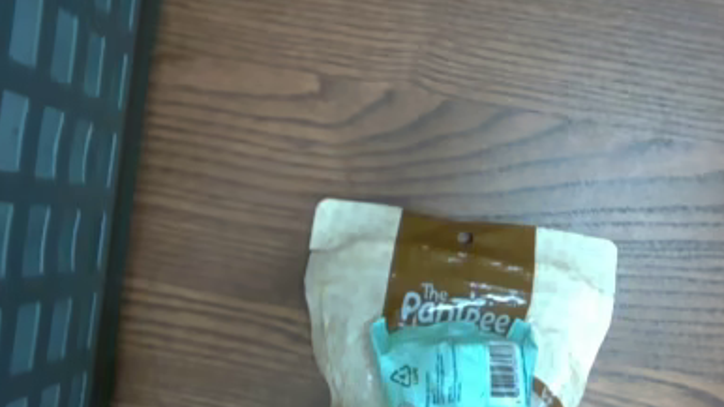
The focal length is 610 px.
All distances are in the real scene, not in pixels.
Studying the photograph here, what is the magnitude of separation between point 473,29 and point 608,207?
11.6 centimetres

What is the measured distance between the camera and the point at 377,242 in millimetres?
300

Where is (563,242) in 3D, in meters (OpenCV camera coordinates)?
(0.102, 0.020, 0.297)

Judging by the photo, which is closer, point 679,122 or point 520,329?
point 520,329

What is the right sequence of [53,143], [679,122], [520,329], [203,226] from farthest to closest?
[203,226], [679,122], [520,329], [53,143]

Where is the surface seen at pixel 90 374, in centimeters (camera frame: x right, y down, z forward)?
(-12.1, 7.8, 29.1)

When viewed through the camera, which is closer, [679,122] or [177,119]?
[679,122]

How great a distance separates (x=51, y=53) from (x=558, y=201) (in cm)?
22.7

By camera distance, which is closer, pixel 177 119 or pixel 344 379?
pixel 344 379

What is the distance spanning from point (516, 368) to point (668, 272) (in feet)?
0.330

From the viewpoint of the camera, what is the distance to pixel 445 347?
0.860 feet

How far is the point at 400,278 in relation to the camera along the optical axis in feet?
0.949

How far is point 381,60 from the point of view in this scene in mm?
325

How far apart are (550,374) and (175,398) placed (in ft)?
0.638

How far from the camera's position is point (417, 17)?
32.4 cm

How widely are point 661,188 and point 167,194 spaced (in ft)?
0.843

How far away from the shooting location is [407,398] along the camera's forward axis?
0.251 metres

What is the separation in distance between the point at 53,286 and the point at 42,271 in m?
0.012

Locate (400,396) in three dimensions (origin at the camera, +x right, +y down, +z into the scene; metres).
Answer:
(0.017, 0.081, 0.251)

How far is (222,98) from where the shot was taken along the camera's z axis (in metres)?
0.337

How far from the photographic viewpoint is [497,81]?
1.031 feet

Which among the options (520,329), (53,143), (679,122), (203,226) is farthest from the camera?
(203,226)

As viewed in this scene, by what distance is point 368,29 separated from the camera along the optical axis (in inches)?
12.91
